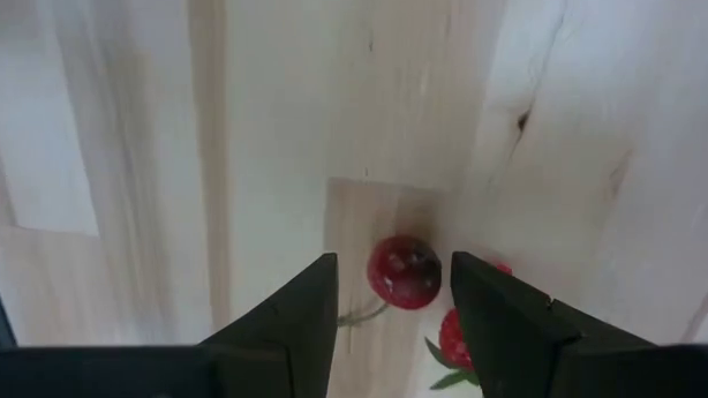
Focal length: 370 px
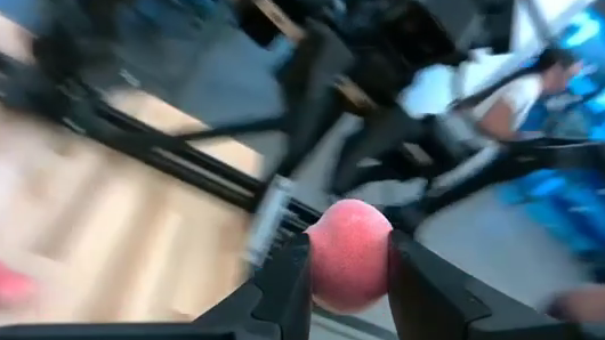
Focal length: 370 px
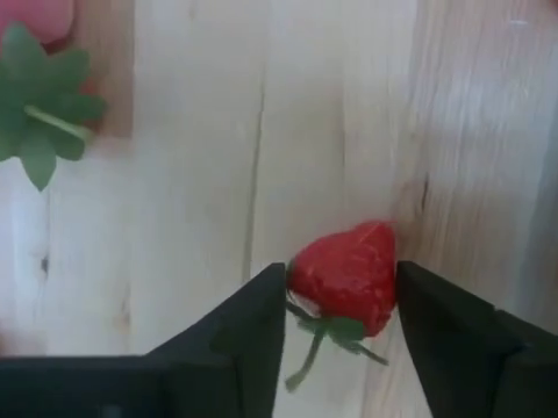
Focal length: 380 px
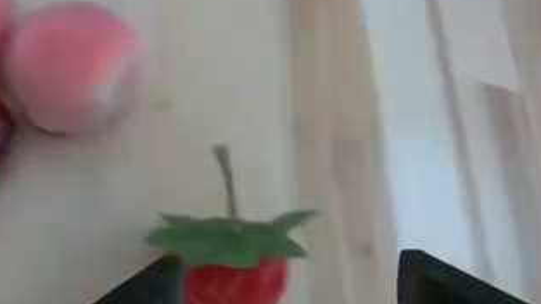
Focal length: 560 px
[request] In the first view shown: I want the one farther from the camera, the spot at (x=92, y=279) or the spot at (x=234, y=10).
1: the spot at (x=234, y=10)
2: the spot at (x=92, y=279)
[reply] 2
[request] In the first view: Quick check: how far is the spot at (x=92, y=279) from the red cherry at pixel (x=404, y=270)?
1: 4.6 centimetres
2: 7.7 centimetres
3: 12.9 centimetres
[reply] 3
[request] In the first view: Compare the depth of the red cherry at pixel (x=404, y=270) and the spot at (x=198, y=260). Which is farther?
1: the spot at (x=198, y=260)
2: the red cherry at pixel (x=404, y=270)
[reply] 1
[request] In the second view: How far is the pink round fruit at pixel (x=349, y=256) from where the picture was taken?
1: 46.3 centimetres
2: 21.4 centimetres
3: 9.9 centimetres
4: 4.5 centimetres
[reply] 3
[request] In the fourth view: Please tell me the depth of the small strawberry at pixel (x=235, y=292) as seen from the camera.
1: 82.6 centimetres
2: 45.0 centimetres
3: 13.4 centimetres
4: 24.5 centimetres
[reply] 3
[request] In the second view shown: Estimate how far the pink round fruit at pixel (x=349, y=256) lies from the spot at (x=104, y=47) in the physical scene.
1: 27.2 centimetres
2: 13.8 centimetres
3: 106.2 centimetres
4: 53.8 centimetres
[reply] 4
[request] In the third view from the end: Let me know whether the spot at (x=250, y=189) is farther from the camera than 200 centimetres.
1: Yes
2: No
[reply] 2
